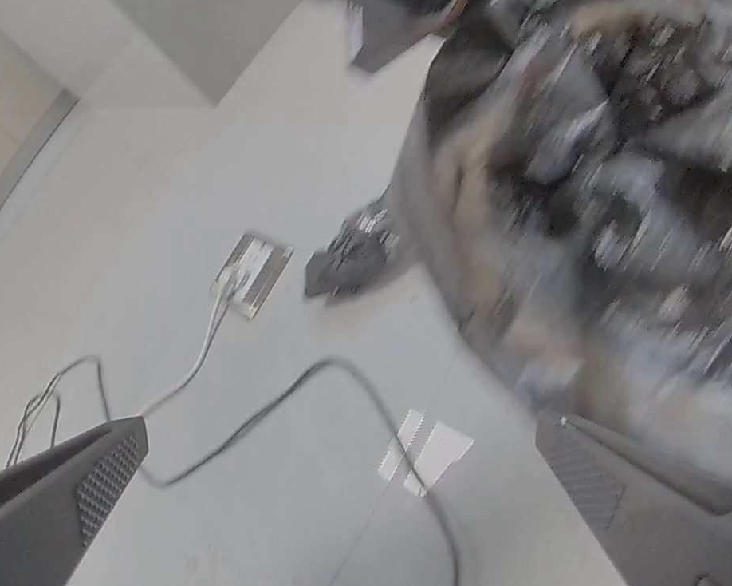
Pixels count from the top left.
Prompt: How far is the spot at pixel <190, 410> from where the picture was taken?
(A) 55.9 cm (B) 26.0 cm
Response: A

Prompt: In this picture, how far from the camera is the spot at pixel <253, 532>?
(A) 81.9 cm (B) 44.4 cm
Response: B

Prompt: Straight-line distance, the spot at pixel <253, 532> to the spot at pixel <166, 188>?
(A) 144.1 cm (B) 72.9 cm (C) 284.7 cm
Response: B

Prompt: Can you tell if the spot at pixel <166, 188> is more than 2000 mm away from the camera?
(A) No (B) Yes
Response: A

